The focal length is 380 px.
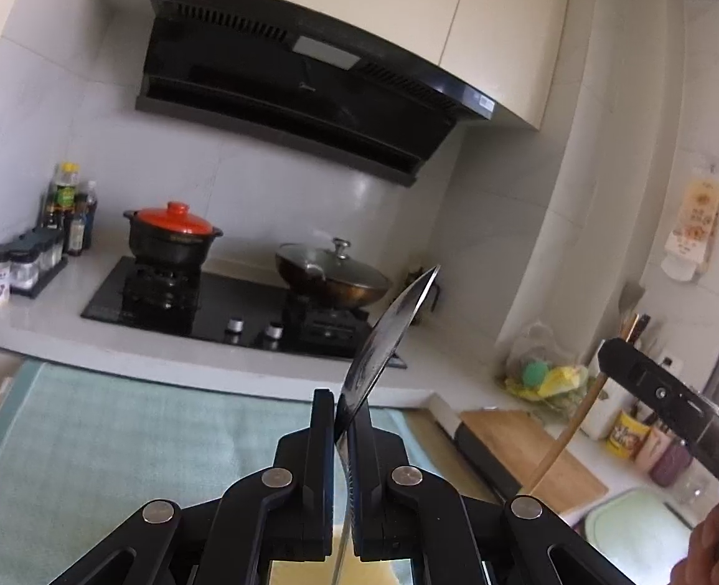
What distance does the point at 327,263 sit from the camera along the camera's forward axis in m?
0.946

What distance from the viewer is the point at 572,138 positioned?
2.877 ft

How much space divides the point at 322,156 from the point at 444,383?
0.716 m

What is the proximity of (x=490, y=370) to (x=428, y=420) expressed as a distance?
29.4 centimetres

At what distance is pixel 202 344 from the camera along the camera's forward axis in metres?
0.697

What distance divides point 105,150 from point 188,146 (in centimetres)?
25.9

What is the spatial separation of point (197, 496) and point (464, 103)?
100.0 centimetres

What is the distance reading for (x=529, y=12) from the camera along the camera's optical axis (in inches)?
32.17

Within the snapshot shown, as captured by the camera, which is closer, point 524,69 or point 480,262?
point 524,69

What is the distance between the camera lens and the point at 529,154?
3.271ft

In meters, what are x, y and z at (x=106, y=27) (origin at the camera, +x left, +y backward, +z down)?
(0.709, -0.727, -0.779)

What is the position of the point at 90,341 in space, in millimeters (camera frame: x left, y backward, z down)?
(472, -553, 83)

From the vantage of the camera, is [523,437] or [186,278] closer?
[523,437]

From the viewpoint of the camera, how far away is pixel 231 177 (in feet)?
3.538

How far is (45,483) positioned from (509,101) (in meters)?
1.249

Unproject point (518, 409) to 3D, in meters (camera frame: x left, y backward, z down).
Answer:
(-0.387, -0.844, 0.279)

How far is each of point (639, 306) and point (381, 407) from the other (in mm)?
820

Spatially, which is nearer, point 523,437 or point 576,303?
point 523,437

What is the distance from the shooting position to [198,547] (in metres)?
0.058

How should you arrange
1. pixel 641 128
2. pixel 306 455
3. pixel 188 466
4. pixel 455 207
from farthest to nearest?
pixel 455 207
pixel 641 128
pixel 188 466
pixel 306 455

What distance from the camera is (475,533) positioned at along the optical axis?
0.208ft

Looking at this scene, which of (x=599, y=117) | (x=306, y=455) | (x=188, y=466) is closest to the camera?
(x=306, y=455)

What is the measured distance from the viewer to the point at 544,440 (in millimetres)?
727
